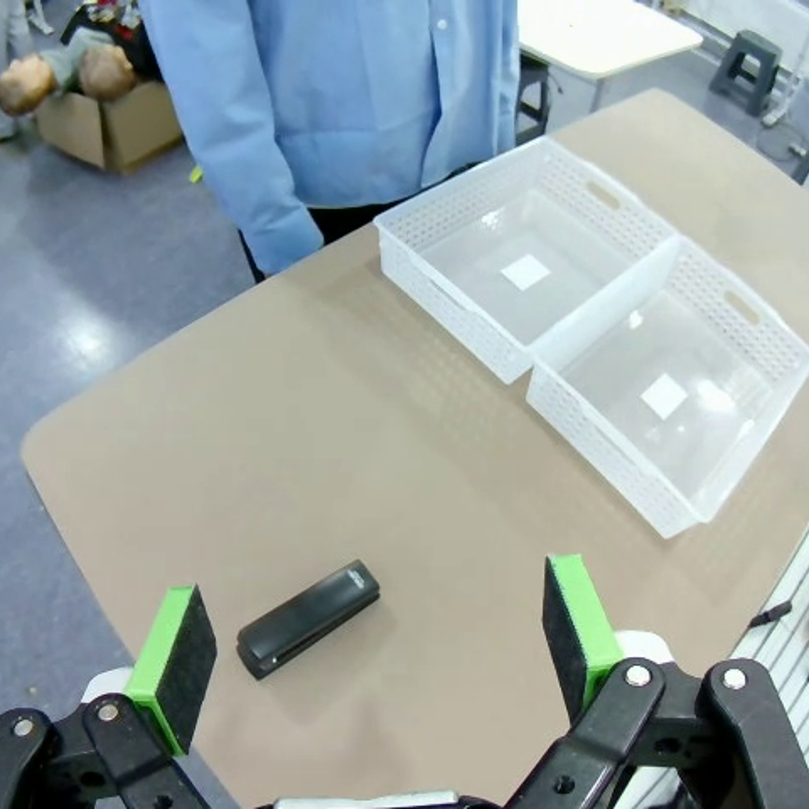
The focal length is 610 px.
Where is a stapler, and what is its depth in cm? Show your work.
Location: (312, 619)
Edges: (241, 660), (371, 573)
Span in pixels = √((371 − 241)² + (660 − 573)²) = 156 px
Actual span ≈ 11.8 cm
Depth = focal length × actual span / span in pixels = 610 × 11.8 / 156 = 46.1 cm
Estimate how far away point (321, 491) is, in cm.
53.3
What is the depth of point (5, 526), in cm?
145.5
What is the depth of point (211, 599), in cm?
48.3
